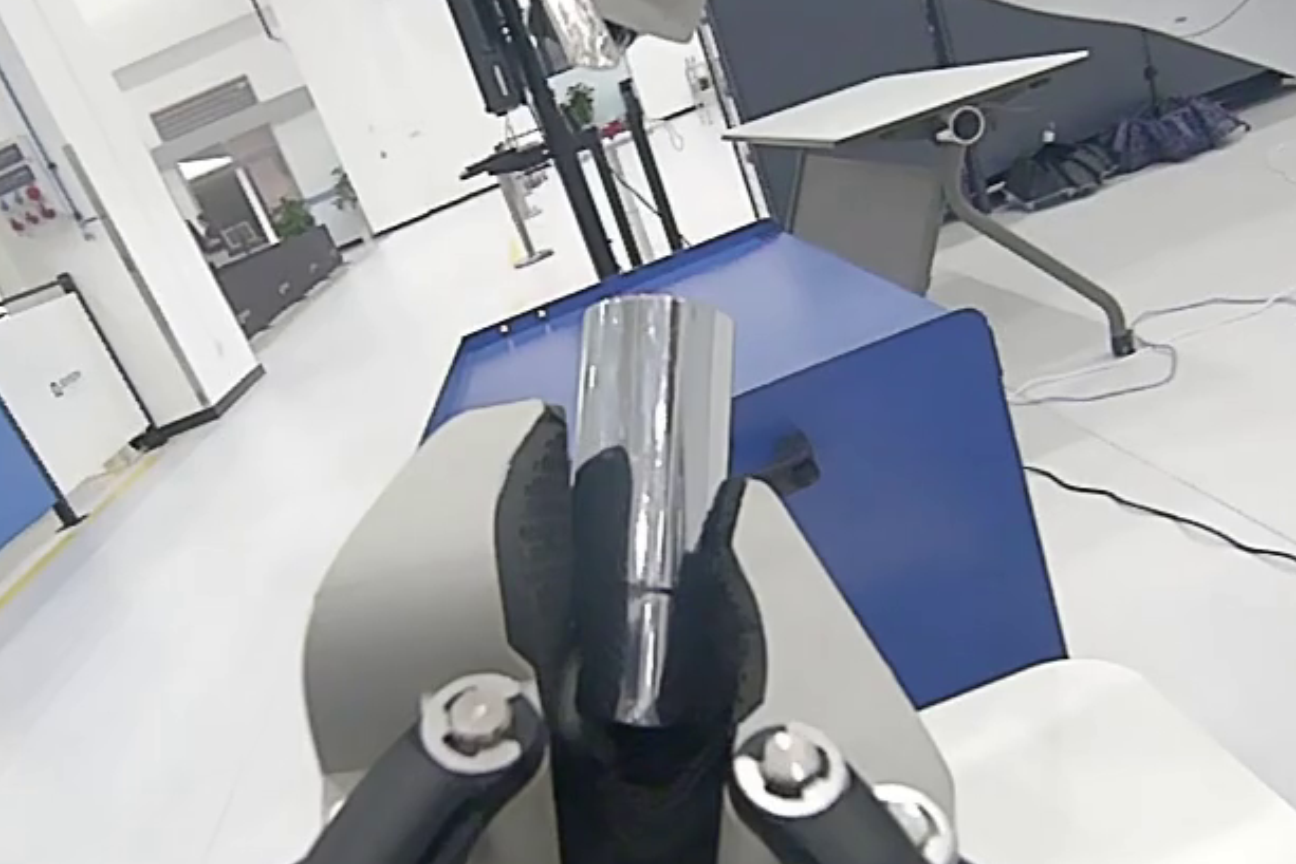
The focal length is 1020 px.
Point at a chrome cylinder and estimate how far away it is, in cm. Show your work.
Pixel: (648, 493)
Endpoints: (633, 723), (658, 295)
Size in the image = sqrt((658 - 633)**2 + (723 - 295)**2) = 429 px
Real size ~ 5.2 cm
Distance = focal length * real size / size in the image = 1020 * 5.2 / 429 = 12.4 cm
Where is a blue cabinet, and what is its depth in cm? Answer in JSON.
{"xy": [831, 434], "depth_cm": 64.1}
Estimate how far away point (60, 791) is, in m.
2.43
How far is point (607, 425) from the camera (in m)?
0.12
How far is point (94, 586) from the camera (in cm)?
391.8
